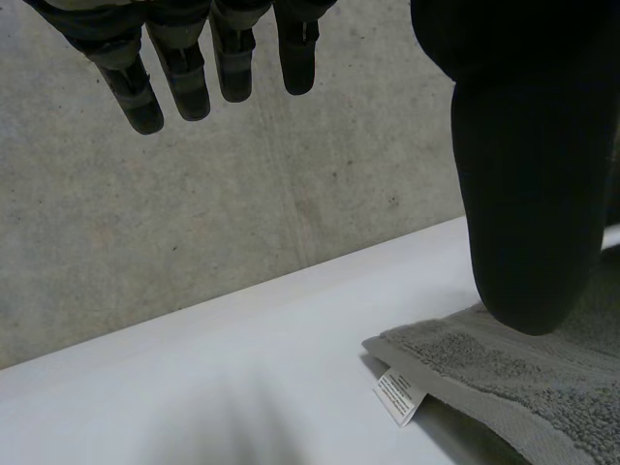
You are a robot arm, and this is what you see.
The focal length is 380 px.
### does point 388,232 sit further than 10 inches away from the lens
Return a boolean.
True

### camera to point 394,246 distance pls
27.9 inches

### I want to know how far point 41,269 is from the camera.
21.7 inches

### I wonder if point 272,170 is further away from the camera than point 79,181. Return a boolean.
True

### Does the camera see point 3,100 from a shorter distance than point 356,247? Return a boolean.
True

